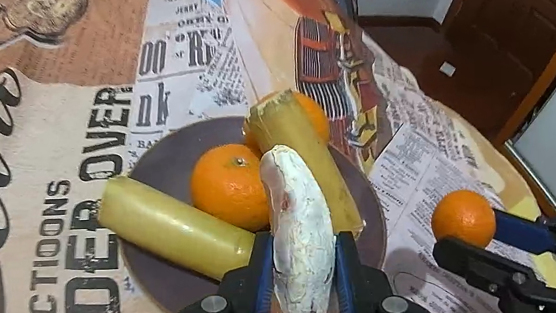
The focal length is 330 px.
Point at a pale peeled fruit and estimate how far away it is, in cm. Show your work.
Pixel: (304, 309)
Opposite edges: (273, 257), (334, 256)
Span in pixels = sqrt((334 - 273)^2 + (257 - 256)^2) = 61 px
Actual span: about 2.0 cm
Depth = focal length * actual span / span in pixels = 330 * 2.0 / 61 = 10.8 cm
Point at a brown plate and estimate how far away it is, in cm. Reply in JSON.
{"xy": [164, 167], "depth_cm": 23.7}
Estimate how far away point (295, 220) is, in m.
0.106
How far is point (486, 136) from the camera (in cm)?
140.4
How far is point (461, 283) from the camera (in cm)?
23.8
